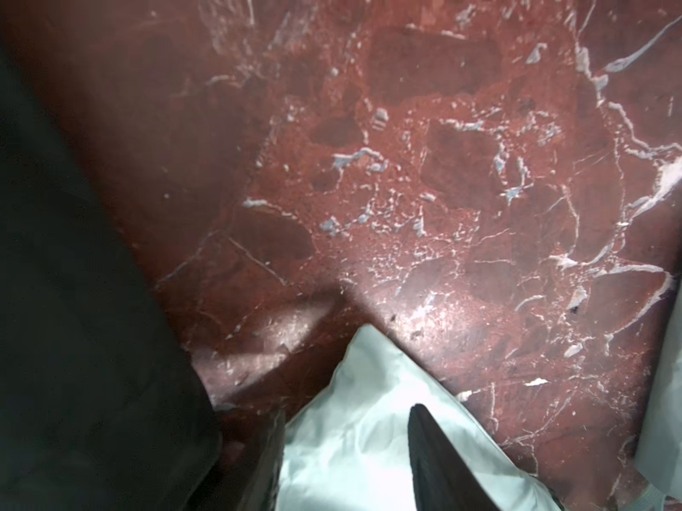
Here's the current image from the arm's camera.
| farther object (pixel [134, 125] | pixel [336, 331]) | pixel [336, 331] |
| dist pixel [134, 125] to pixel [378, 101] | 7.6 centimetres |
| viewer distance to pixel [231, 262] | 10.1 centimetres |
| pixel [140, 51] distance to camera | 8.0 centimetres |
